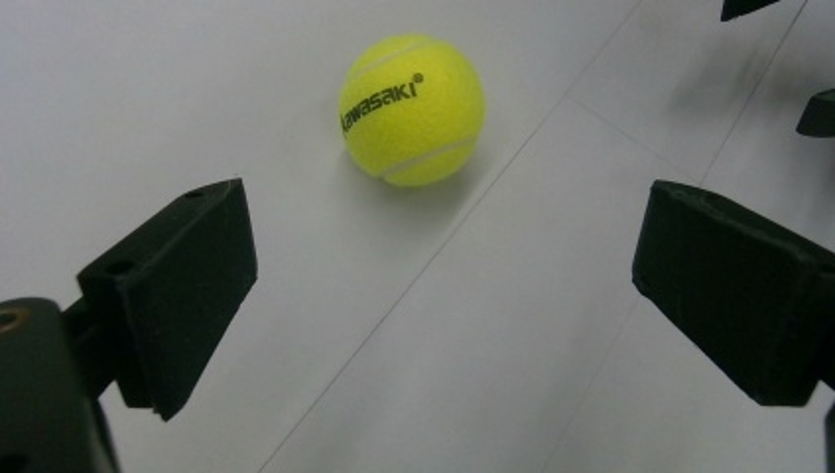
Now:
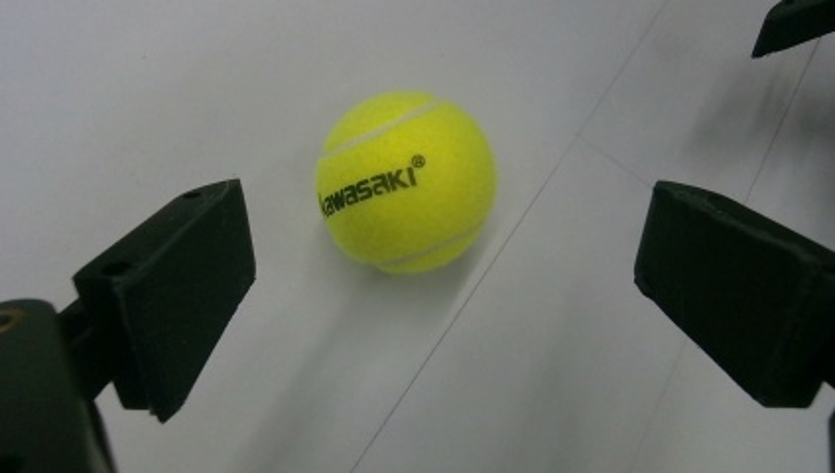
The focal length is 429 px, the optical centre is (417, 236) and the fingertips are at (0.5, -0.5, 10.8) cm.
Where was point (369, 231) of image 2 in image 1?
[379, 135]
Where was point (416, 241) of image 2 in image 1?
[416, 144]
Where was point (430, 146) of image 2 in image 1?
[428, 68]
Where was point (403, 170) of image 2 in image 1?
[406, 84]
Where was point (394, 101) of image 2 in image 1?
[402, 38]
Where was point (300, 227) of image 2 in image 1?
[325, 157]
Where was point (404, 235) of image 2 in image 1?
[407, 138]
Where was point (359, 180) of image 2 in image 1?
[372, 94]
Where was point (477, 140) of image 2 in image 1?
[467, 69]
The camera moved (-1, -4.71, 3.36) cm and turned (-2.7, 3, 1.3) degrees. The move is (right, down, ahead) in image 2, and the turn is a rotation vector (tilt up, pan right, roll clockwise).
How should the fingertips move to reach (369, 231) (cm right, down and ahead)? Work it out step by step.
Same point in image 1: (379, 135)
Lens distortion: small
Without the rotation = (379, 135) rotated by (2.7, -3, -1.3) degrees = (353, 114)
Disparity in y = 114 − 231 = -117 px
Pixels from centre = 114 − 236 = -122 px
Depth = (focal length × move down − pixels from centre × move ahead) ÷ disparity = (429 × (-4.71) − (-122) × 3.36) ÷ (-117) = (-2020.59 − (-409.92)) ÷ (-117) = -1610.67 ÷ (-117) = 13.8 cm
Right of the camera = (x − centre x) × depth ÷ focal length = (369 − 417) × 13.8 ÷ 429 = -1.5 cm
Down from the camera = (y − centre y) × depth ÷ focal length = (231 − 236) × 13.8 ÷ 429 = -0.2 cm
Offset = (right, down, depth) − fingertips = (-1.5, -0.2, 13.8) − (0.5, -0.5, 10.8) = (-2.0, 0.3, 3.0) cm
Between the fingers? no
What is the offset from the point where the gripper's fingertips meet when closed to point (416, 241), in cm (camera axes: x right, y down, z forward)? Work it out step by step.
Same point in image 1: (416, 144)
Lens distortion: small
Without the rotation = (416, 144) rotated by (2.7, -3, -1.3) degrees = (391, 123)
Disparity in y = 123 − 241 = -118 px
Pixels from centre = 123 − 236 = -113 px
Depth = (focal length × move down − pixels from centre × move ahead) ÷ disparity = (429 × (-4.71) − (-113) × 3.36) ÷ (-118) = (-2020.59 − (-379.68)) ÷ (-118) = -1640.91 ÷ (-118) = 13.9 cm
Right of the camera = (x − centre x) × depth ÷ focal length = (416 − 417) × 13.9 ÷ 429 = 0.0 cm
Down from the camera = (y − centre y) × depth ÷ focal length = (241 − 236) × 13.9 ÷ 429 = 0.2 cm
Offset = (right, down, depth) − fingertips = (0.0, 0.2, 13.9) − (0.5, -0.5, 10.8) = (-0.5, 0.7, 3.1) cm
Between the fingers? no
